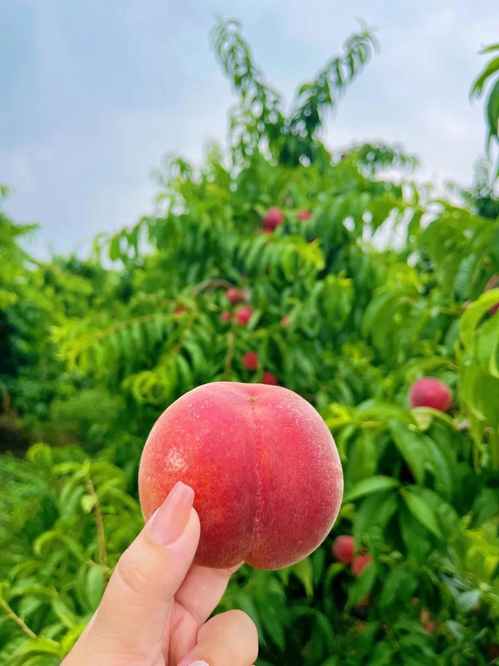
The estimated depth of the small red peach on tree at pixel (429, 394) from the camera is 87 cm.
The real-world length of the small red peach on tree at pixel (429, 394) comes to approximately 6 cm.
